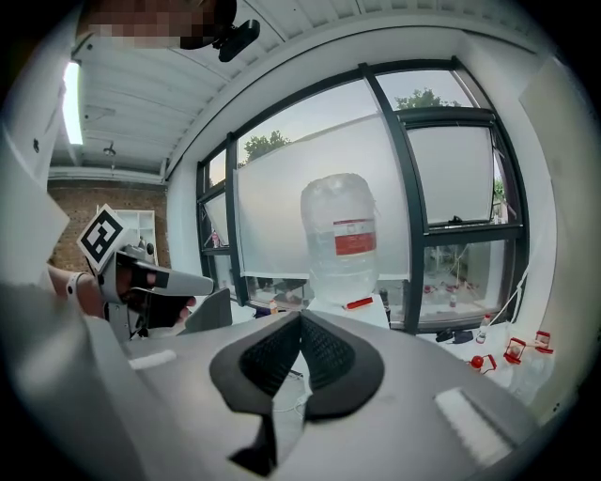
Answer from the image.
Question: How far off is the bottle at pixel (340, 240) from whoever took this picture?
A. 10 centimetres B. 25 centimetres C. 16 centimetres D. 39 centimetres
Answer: D. 39 centimetres

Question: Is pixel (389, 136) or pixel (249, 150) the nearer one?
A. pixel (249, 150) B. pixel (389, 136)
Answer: B. pixel (389, 136)

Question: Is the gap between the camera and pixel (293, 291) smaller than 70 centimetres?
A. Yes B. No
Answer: B. No

